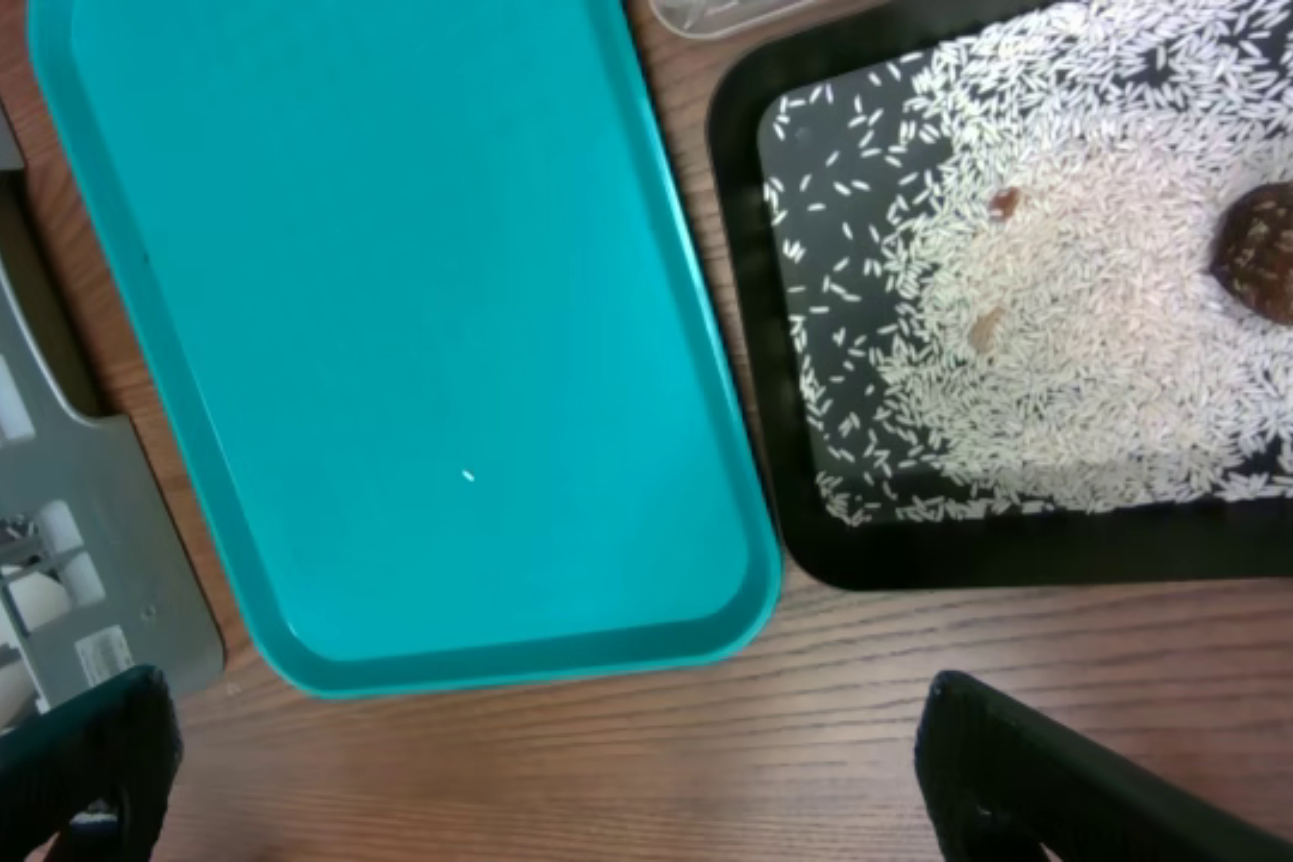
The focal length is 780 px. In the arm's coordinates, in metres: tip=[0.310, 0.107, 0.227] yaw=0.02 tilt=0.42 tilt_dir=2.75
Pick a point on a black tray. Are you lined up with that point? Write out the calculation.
Black tray: pixel (1207, 539)
Where the gripper would land: (774, 376)
Offset right in the image: about 0.142 m
Offset up in the image: about -0.043 m
Image right, in the arm's axes = (cos(yaw), sin(yaw)) = (cos(0.02), sin(0.02)) = (1.000, 0.020)
Image up, in the arm's axes = (-sin(yaw), cos(yaw)) = (-0.020, 1.000)
Move = offset right * image right + offset up * image up = 0.142 * (1.000, 0.020) + (-0.043) * (-0.020, 1.000) = (0.143, -0.040) m
Goal = tip + move = (0.310, 0.107) + (0.143, -0.040) = (0.453, 0.067) m
Length of the move = sqrt(0.143^2 + (-0.040)^2) = 0.148 m
Lined up (within 0.02 m)? 0.148 >= 0.02, so no
